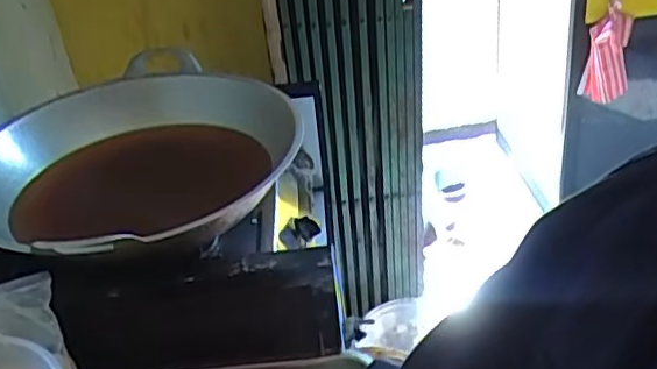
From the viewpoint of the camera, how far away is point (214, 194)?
115.9 cm

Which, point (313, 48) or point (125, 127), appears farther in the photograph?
point (313, 48)

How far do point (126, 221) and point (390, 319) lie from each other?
706mm

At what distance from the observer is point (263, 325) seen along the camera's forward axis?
2.778 feet

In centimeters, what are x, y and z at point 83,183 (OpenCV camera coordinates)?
(-35.3, -0.2, 102.9)

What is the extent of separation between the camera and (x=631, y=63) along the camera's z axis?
5.805ft

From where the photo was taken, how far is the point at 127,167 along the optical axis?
3.367 ft

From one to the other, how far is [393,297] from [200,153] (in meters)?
0.77

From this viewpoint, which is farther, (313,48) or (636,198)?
(313,48)

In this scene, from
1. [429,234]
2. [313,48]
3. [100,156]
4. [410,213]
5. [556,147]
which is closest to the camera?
[100,156]

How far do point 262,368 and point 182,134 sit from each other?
350 mm

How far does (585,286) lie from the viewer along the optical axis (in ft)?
0.86

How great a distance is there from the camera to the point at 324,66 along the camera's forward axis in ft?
3.92

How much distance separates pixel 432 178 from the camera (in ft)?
7.43

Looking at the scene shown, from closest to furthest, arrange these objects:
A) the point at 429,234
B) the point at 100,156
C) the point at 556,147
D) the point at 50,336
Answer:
1. the point at 50,336
2. the point at 100,156
3. the point at 429,234
4. the point at 556,147

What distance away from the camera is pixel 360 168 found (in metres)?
1.37

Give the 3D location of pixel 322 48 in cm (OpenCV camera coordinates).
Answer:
(-1.1, -23.4, 119.7)

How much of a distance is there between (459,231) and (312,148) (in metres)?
1.24

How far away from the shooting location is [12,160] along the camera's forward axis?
2.855ft

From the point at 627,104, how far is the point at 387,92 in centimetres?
84.1

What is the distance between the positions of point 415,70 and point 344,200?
0.30m

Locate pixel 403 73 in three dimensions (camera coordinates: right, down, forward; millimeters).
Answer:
(143, -211, 1319)

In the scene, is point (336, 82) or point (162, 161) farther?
point (336, 82)
